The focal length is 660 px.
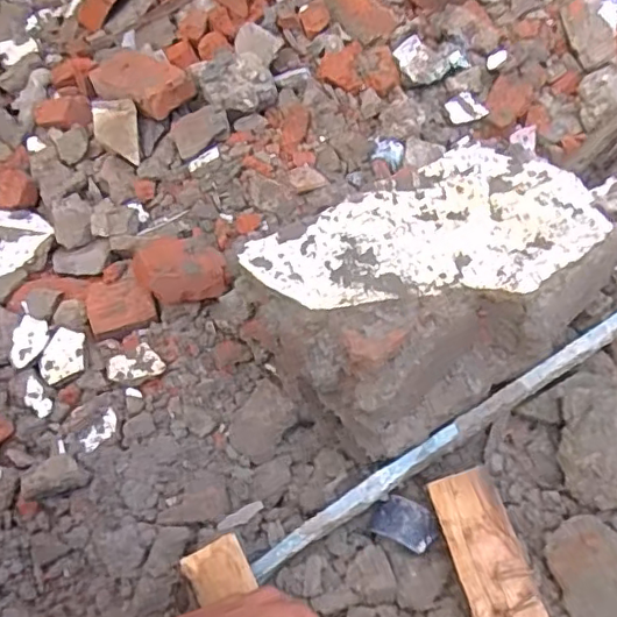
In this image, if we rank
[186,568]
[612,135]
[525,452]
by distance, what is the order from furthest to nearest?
[612,135] > [525,452] > [186,568]

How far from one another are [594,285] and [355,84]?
1.489ft

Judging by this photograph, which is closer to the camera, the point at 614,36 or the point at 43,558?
the point at 43,558

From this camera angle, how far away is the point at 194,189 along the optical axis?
89.9 cm

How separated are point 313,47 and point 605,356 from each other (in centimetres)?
61.2

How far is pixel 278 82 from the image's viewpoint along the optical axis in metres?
0.981

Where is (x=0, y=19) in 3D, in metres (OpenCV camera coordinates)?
(-0.538, -0.506, 1.067)

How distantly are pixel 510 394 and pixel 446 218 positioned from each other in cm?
19.0

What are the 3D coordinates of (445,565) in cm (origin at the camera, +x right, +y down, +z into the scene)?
(12.2, 23.5, 65.0)

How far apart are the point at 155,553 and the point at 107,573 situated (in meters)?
0.050

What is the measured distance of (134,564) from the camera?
61.9cm

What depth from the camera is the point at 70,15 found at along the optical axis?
41.48 inches

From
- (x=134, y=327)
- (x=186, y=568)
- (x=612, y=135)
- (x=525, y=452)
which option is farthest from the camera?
(x=612, y=135)

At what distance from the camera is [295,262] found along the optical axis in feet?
2.232

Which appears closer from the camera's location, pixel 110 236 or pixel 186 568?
pixel 186 568

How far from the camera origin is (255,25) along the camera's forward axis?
38.59 inches

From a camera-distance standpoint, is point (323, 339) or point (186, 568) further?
point (323, 339)

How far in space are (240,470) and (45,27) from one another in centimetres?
83.3

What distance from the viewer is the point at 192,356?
0.762 m

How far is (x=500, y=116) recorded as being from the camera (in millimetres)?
947

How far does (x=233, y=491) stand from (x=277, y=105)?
56.0 centimetres

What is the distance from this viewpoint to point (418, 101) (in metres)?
0.971

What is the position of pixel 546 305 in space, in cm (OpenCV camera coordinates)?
(21.7, -0.6, 64.4)
